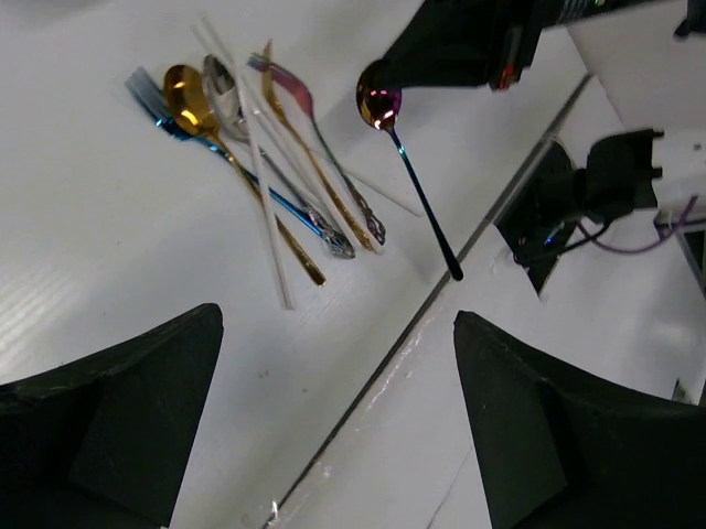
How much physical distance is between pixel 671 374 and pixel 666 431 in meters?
0.887

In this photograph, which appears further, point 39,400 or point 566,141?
point 566,141

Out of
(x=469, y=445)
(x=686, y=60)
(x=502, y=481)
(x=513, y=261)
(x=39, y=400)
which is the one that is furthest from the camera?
(x=686, y=60)

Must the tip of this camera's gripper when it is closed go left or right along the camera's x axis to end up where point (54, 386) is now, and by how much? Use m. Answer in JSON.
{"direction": "left", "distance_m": 0.048}

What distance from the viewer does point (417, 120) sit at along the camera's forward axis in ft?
1.573

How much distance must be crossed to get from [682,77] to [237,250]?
0.707 metres

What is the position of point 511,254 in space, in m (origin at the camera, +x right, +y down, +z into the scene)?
(0.197, -0.018, 0.537)

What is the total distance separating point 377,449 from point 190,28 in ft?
1.317

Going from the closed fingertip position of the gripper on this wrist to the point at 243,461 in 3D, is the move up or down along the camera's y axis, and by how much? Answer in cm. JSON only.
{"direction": "down", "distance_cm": 13.5}

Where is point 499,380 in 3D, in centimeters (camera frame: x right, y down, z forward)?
(3.5, 2.7, 10.4)

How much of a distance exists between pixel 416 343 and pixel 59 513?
38.7 centimetres

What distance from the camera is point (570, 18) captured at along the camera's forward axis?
10.49 inches

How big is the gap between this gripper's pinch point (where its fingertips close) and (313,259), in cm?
24.4

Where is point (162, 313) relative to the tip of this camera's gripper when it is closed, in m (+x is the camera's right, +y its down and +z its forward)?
(-0.134, 0.017, 0.168)

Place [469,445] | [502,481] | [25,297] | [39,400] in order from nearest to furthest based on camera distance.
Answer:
[39,400]
[502,481]
[25,297]
[469,445]

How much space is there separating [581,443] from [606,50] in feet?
2.627

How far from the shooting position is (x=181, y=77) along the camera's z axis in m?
0.318

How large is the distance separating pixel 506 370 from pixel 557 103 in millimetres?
669

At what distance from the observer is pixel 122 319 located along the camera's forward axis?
0.994 feet

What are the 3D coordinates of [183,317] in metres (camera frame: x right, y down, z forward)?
(-0.050, 0.015, 0.128)

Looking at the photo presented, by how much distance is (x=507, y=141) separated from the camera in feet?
1.860

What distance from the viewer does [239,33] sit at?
0.374m

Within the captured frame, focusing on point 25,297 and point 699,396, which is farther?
point 699,396

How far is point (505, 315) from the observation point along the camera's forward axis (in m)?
0.522

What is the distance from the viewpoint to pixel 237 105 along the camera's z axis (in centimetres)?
36.4

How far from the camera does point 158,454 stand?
10.5 centimetres

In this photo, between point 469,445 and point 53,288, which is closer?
point 53,288
